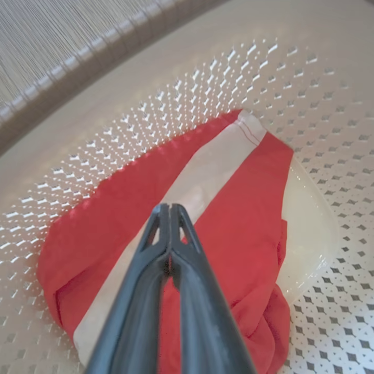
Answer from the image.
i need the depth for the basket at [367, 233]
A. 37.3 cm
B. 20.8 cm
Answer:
B.
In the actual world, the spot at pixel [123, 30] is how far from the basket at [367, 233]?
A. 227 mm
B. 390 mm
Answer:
A.
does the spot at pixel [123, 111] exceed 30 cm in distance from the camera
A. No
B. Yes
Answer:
A.
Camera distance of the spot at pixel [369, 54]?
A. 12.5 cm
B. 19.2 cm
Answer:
A.
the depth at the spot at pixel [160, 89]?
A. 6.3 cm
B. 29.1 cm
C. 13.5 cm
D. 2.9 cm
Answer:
C.
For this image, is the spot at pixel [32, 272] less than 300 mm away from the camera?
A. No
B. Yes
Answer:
B.
